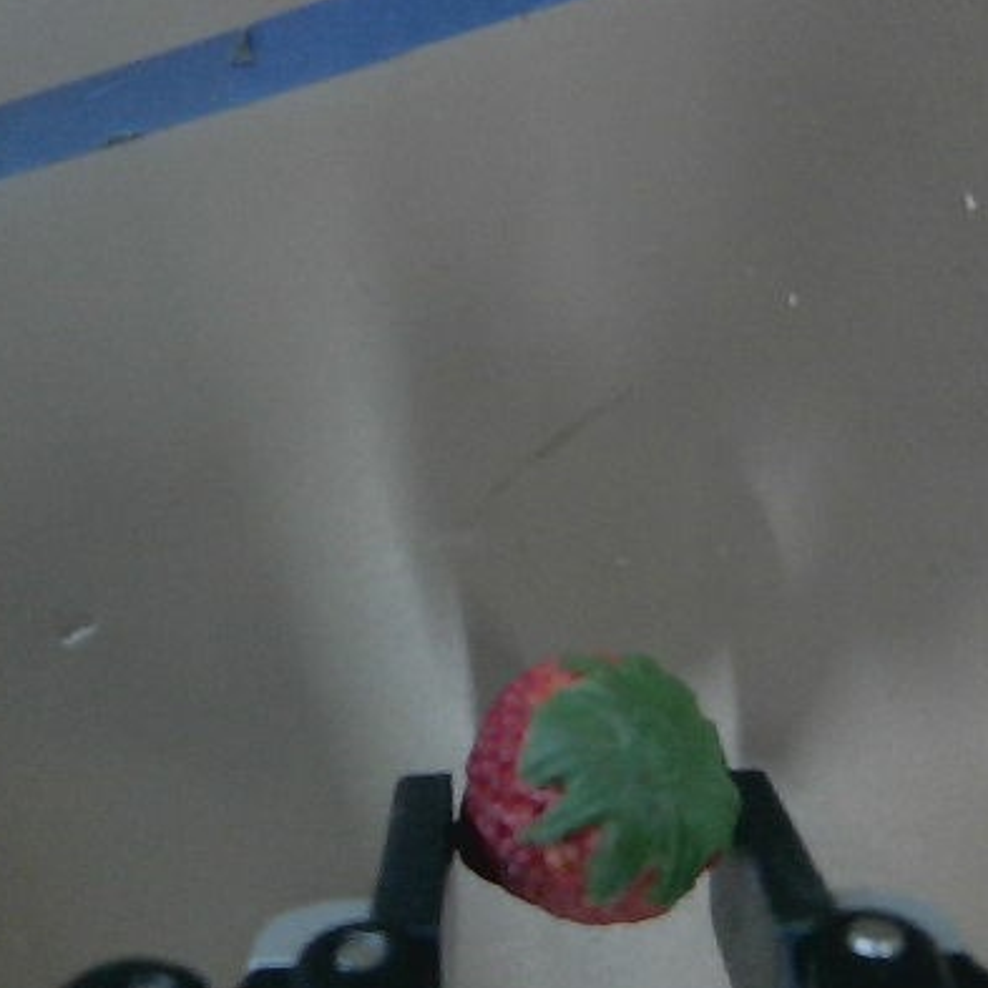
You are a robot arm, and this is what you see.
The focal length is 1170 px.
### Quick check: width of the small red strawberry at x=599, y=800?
I'd say 3.2 centimetres.

